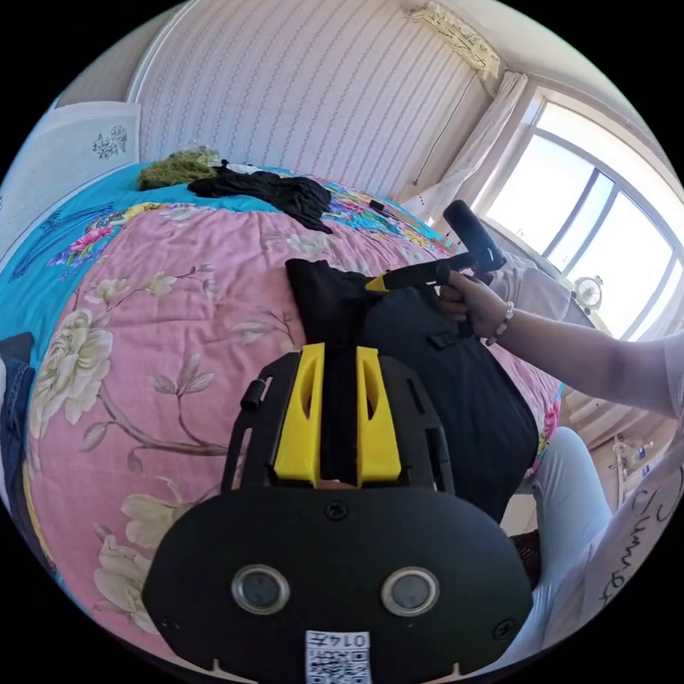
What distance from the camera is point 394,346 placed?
39.5 centimetres

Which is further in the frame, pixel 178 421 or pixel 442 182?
pixel 442 182

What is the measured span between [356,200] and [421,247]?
0.647 metres

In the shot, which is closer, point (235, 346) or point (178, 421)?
point (178, 421)

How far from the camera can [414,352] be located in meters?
0.407

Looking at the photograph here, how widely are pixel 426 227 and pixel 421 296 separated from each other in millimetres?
1533

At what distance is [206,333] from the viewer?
10.37 inches

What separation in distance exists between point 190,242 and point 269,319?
0.997ft

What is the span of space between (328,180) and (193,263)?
196.6cm

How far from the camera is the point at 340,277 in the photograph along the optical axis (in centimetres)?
48.6

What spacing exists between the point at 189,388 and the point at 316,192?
1.085 meters

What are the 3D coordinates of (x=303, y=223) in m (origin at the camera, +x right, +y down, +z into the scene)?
(-0.135, -0.410, 0.663)

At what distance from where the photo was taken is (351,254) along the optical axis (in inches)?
23.87

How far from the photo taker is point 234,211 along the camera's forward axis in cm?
59.5

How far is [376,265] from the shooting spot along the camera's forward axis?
620mm

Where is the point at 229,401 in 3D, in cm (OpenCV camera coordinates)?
(-12.7, 6.7, 21.5)

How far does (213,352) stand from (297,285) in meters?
0.196

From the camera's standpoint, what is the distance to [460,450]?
286mm

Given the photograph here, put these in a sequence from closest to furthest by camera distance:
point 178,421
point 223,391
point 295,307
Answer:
point 178,421, point 223,391, point 295,307

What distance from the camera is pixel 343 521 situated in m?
0.043

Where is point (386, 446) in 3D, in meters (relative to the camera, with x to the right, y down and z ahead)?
(0.016, 0.036, 0.067)

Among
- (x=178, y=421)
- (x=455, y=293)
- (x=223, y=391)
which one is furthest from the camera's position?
(x=455, y=293)

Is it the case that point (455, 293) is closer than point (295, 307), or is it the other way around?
point (455, 293)
